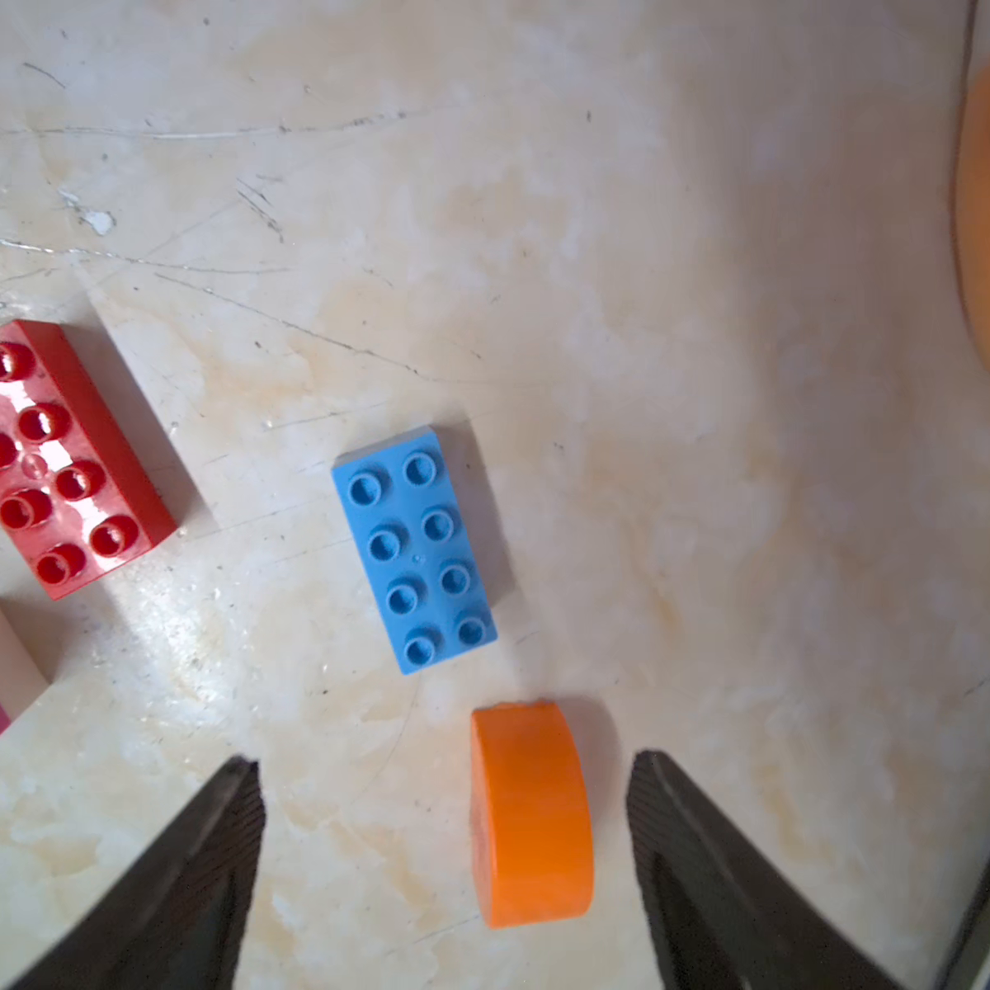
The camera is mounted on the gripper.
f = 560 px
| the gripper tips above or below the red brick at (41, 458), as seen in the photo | below |
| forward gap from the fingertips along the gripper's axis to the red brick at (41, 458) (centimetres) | 7 |
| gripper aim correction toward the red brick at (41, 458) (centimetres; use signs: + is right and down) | (-11, -3) |
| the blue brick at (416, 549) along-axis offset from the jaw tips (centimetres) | 8 |
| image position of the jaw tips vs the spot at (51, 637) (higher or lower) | lower |
